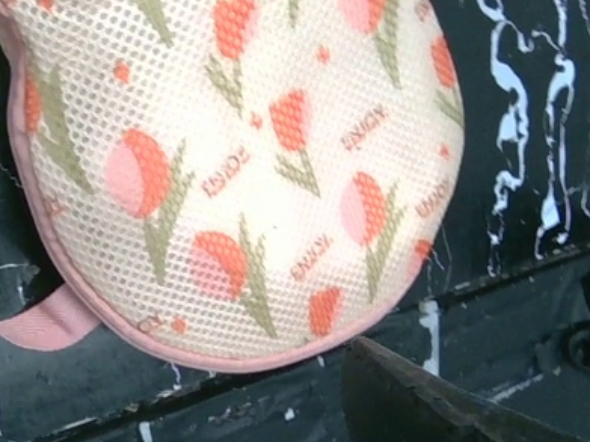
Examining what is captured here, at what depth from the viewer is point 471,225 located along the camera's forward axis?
1.232 ft

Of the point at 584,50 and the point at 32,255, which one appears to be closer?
the point at 32,255

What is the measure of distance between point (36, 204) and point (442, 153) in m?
0.172

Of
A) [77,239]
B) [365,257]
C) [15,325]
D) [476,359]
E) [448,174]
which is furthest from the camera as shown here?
[476,359]

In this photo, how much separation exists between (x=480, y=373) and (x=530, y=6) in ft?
0.662

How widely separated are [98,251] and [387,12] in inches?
5.61

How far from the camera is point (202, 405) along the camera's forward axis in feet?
0.961

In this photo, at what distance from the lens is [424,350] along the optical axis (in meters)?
0.369

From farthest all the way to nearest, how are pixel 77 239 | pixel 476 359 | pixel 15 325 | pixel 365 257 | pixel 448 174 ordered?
1. pixel 476 359
2. pixel 448 174
3. pixel 365 257
4. pixel 15 325
5. pixel 77 239

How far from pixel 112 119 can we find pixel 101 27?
1.11 inches

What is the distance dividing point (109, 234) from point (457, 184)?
0.693ft

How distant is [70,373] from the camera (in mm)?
251

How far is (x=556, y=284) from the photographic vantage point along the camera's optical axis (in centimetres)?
42.6

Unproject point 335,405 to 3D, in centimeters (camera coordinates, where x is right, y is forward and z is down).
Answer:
(2.0, 33.8, 9.4)

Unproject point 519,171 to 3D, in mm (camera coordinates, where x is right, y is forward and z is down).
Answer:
(120, 392, -26)

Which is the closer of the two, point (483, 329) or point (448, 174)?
point (448, 174)

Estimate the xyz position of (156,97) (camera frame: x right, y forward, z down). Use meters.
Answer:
(-0.046, 0.213, -0.041)

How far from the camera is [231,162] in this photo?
0.236 meters

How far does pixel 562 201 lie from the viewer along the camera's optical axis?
0.417 metres

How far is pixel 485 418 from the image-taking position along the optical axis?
0.099 meters

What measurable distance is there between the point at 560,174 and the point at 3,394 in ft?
1.081

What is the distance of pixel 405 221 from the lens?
0.289 metres
